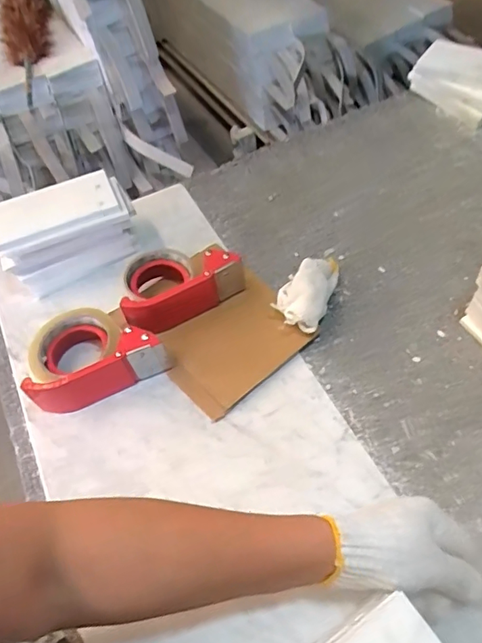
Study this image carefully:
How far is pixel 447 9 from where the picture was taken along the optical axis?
2.214 meters

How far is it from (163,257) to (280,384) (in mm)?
207

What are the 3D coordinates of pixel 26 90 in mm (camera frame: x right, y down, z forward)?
(-624, -669, 1428)

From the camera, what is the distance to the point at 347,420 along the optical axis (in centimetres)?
52.3

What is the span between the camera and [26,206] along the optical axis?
60.2cm

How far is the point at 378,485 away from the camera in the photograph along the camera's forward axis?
0.477 metres

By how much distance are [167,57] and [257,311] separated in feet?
7.606

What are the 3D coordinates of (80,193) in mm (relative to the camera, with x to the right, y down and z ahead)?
(-196, -157, 602)

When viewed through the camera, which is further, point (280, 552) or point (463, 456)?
point (463, 456)

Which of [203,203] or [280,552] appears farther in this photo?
[203,203]

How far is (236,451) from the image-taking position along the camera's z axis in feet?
1.652

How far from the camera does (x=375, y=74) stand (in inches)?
79.23

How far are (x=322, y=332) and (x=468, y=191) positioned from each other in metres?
0.341

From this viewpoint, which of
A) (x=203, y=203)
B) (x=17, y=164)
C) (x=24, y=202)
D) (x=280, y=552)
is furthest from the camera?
(x=17, y=164)

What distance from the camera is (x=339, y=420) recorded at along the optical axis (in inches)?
20.38

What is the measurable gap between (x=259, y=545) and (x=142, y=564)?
8.1 cm

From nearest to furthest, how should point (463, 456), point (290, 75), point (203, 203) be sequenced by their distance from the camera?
1. point (463, 456)
2. point (203, 203)
3. point (290, 75)

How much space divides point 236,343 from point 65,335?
0.648ft

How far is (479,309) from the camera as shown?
55.8 cm

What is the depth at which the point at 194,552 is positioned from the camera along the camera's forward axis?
12.94 inches

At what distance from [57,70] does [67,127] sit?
0.528 ft

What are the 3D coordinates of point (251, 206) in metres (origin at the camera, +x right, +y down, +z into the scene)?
(0.015, -0.168, 0.720)

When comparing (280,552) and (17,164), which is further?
(17,164)
